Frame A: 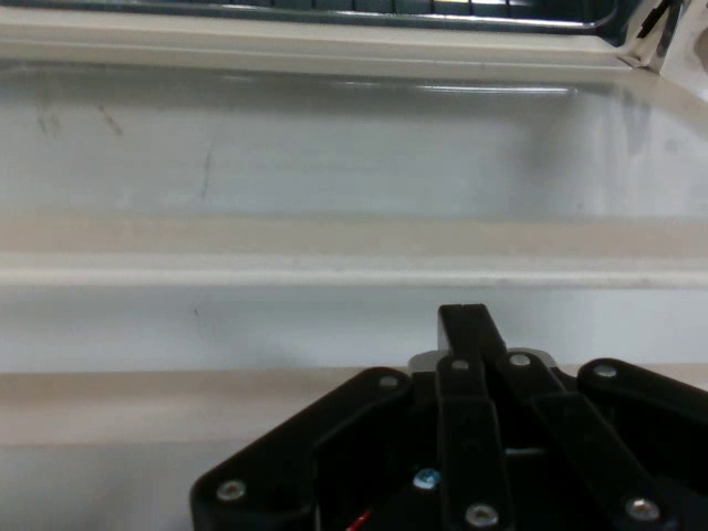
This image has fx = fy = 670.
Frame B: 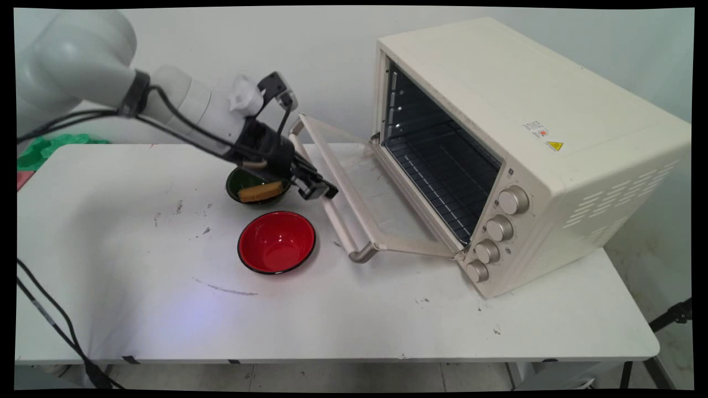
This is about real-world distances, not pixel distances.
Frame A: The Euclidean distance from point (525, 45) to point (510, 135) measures 0.057 m.
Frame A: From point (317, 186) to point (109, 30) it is 0.150 m.
